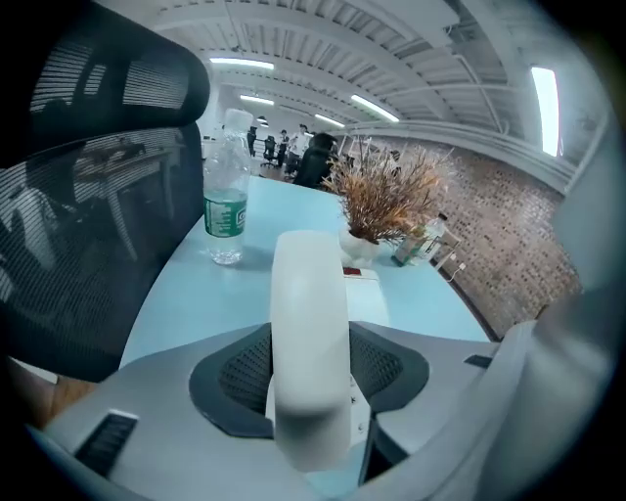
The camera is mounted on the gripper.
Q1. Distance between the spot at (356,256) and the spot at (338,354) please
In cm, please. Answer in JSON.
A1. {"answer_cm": 21.7}

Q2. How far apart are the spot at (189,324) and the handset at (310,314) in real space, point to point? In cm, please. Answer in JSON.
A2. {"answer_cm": 16.8}

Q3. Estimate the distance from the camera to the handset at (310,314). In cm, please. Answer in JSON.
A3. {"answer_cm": 9.8}

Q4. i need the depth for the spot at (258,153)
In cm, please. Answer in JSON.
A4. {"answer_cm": 375.1}

